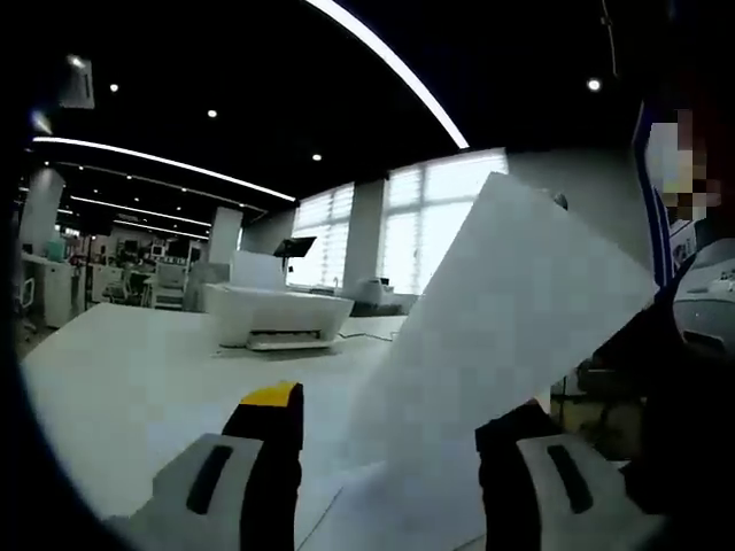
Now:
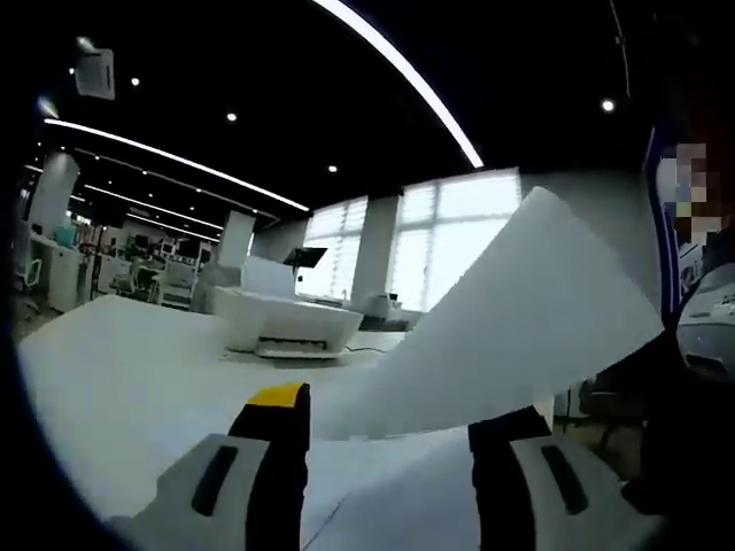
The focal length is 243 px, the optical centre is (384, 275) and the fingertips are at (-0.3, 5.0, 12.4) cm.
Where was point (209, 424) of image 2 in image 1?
[205, 421]
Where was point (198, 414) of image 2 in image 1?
[193, 413]
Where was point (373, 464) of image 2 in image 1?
[370, 460]
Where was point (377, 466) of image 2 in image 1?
[373, 463]
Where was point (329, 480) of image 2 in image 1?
[323, 478]
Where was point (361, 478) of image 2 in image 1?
[356, 474]
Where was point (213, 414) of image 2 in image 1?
[209, 412]
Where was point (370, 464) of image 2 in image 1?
[366, 460]
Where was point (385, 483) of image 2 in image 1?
[381, 479]
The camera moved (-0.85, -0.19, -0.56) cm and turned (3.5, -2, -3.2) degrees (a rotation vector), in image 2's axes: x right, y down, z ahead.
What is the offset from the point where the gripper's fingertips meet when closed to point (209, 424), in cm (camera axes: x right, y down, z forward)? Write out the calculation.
In image 1: (205, 421)
Lens distortion: too large to triangulate
Depth ≈ 18.7 cm
Right of the camera ≈ -20.5 cm
Down from the camera ≈ 17.4 cm
From the fingertips = (right, down, depth) - fingertips = (-20.5, 17.4, 18.7) - (-0.3, 5.0, 12.4) = (-20.2, 12.4, 6.3) cm
Between the fingers? no
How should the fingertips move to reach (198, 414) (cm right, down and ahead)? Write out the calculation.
In image 1: (193, 413)
Lens distortion: too large to triangulate
Depth ≈ 19.3 cm
Right of the camera ≈ -22.9 cm
Down from the camera ≈ 17.1 cm
From the fingertips = (right, down, depth) - fingertips = (-22.9, 17.1, 19.3) - (-0.3, 5.0, 12.4) = (-22.6, 12.1, 6.9) cm
Between the fingers? no
